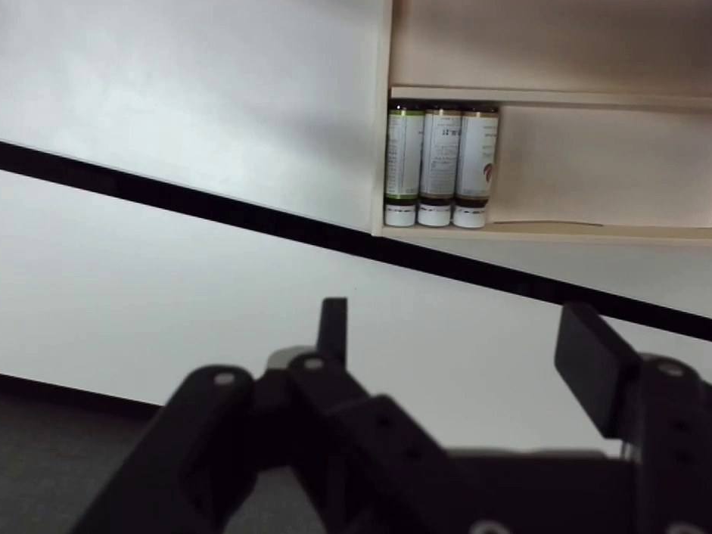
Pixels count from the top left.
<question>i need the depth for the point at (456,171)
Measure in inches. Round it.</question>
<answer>14</answer>
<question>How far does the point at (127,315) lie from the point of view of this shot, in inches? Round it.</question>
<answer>16</answer>
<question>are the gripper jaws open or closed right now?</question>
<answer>The gripper jaws are open with nothing between them.</answer>
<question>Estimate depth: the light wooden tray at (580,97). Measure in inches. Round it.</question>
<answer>14</answer>
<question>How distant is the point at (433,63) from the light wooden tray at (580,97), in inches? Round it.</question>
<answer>4</answer>
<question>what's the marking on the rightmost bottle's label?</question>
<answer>a reddish-brown logo</answer>
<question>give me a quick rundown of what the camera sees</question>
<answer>A black gripper is over a white surface crossed by a dark strip, with three white-capped bottles side by side in a light wooden compartment box at the upper right.</answer>
